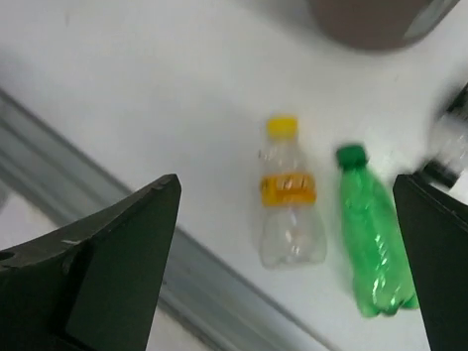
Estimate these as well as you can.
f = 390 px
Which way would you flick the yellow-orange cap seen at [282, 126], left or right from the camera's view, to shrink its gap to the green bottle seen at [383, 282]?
right
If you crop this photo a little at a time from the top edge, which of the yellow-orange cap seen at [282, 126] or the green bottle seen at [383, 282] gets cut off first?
the yellow-orange cap
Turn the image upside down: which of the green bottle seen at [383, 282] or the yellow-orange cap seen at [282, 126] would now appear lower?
the yellow-orange cap
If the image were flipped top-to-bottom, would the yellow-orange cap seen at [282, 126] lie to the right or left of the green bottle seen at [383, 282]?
left
